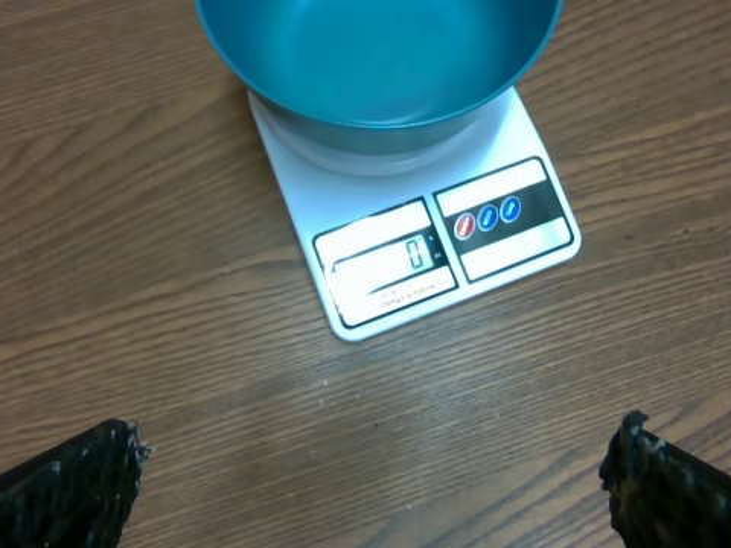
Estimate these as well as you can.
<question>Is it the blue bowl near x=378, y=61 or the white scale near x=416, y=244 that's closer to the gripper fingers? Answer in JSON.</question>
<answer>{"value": "white scale"}</answer>
